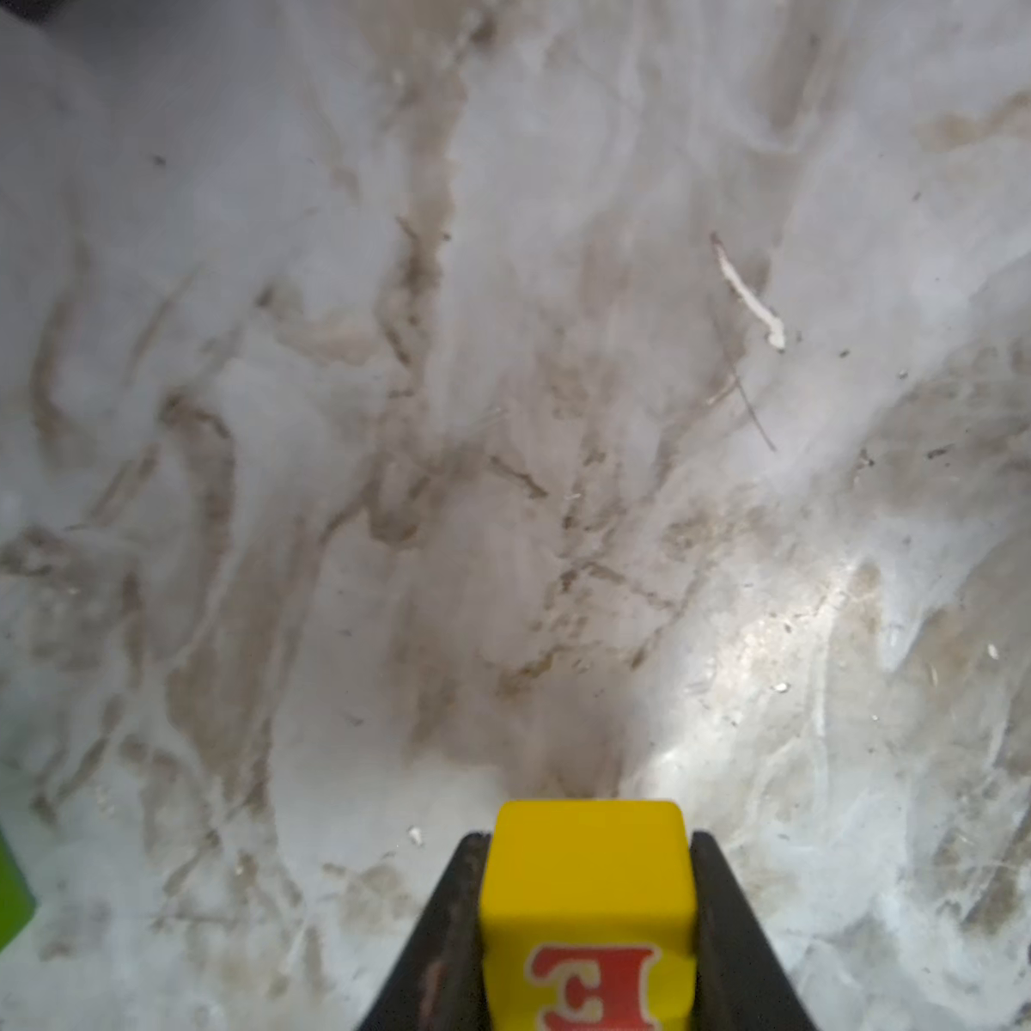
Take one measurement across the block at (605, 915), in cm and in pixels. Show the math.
Actual span ~ 2.8 cm
Edges: (479, 915), (696, 915)
Apparent span = 696 - 479 = 217 px
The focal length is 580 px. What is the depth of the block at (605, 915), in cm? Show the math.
Depth = focal length * actual span / apparent span = 580 * 2.8 / 217 = 7.5 cm
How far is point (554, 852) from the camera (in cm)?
8.2
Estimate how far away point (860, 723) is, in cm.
11.2
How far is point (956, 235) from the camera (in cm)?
9.0
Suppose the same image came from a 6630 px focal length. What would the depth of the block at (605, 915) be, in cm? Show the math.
Depth = focal length * actual span / apparent span = 6630 * 2.8 / 217 = 85.5 cm
